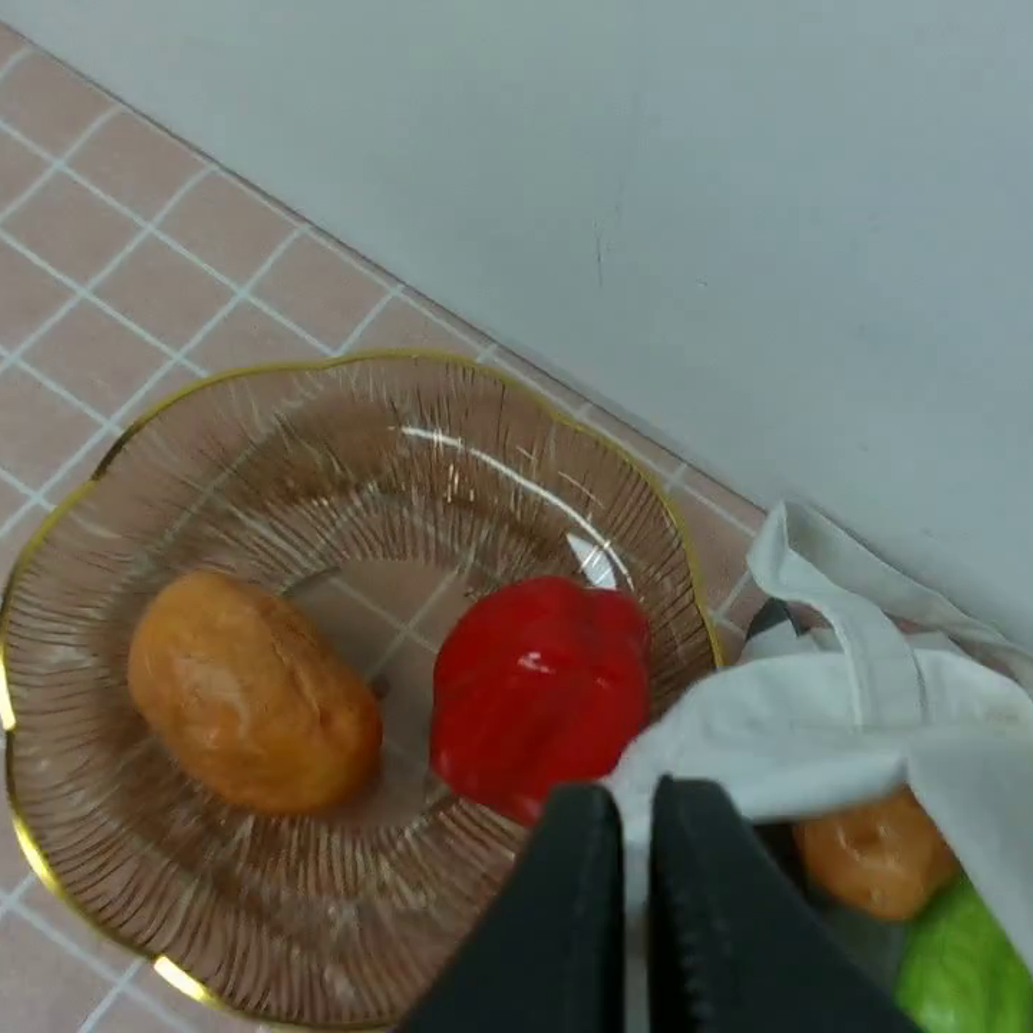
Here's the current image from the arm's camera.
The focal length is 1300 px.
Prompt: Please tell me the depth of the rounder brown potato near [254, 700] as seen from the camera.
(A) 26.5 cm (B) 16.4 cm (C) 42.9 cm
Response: C

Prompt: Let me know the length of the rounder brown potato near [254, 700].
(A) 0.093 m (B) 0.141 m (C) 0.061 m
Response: A

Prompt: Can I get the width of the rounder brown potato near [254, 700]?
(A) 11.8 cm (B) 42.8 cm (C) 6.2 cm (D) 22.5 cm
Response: C

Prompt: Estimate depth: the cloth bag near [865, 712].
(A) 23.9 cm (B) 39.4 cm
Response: B

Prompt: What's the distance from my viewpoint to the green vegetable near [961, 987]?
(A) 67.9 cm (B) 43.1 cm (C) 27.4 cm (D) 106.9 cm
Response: B

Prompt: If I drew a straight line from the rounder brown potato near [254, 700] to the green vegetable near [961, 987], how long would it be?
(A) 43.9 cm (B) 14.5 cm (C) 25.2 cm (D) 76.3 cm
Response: C

